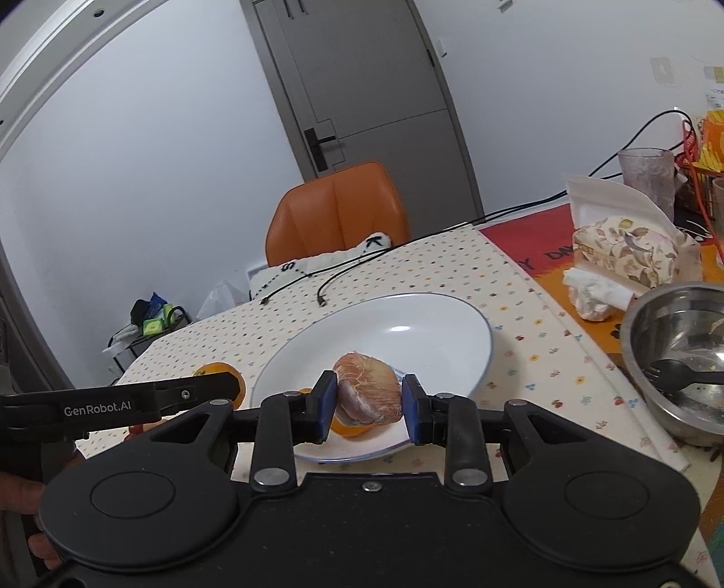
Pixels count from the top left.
[request] Is the separation between the surface at (257, 176) and the camera under 300 cm?
[reply] yes
[request] Do you think the surface at (484, 235) or the surface at (359, 187) is closer to the camera?
[reply] surface at (484, 235)
[request] Is the surface at (605, 397) nearer the camera than the surface at (473, 120), or is it the reverse?
[reply] surface at (605, 397)
[request] camera-to-surface at (573, 64) minus camera-to-surface at (369, 388), in centimeters? Digits only.
[reply] 46.2
[request] How far is it from the surface at (359, 187) over to the surface at (257, 176), in centimeters? Digits only.
[reply] 95.2
